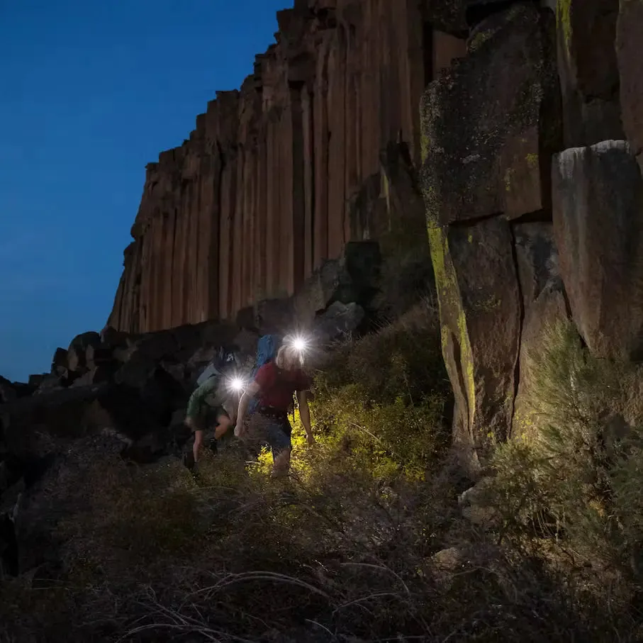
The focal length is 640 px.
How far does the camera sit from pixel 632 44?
4.31 m

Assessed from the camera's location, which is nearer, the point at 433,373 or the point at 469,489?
the point at 469,489

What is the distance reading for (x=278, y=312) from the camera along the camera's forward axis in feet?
50.6

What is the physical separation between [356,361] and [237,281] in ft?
36.3

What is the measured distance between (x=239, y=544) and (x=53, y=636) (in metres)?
1.32

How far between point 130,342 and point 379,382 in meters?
19.0

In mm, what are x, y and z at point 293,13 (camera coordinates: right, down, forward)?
(-707, -7869, 16422)

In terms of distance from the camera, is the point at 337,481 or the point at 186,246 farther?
the point at 186,246

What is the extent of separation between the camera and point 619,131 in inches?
192

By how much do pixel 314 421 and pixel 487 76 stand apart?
13.6 feet

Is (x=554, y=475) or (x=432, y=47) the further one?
(x=432, y=47)

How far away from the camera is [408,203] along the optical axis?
11117mm

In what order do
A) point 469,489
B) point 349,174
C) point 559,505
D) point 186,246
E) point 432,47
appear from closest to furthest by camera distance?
1. point 559,505
2. point 469,489
3. point 432,47
4. point 349,174
5. point 186,246

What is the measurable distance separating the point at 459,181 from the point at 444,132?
55 cm

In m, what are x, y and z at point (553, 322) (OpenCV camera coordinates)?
(1.85, 0.01, 5.12)

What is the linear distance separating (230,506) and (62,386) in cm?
2113

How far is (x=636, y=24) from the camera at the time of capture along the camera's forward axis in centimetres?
425

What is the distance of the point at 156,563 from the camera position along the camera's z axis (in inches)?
185

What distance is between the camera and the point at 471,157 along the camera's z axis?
5852 millimetres

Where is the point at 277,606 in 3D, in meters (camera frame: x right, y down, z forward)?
(-0.29, 1.88, 4.24)

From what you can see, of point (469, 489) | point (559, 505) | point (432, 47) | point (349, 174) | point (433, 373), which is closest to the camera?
point (559, 505)

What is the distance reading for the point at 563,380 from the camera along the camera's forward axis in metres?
4.64

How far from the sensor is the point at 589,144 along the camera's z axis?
500cm
